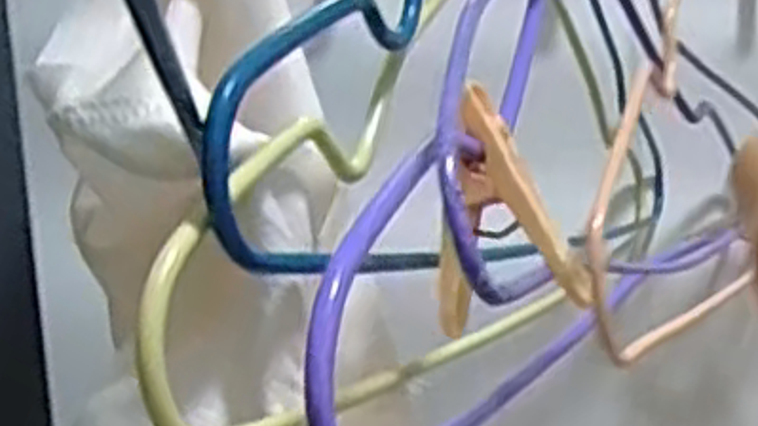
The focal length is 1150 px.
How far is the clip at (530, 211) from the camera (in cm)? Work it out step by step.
Edges: (475, 83), (450, 337)
True span ≈ 5.4 cm
Apparent span = √((475 - 450)² + (337 - 83)²) = 255 px
Depth = focal length × true span / apparent span = 1150 × 5.4 / 255 = 24.4 cm
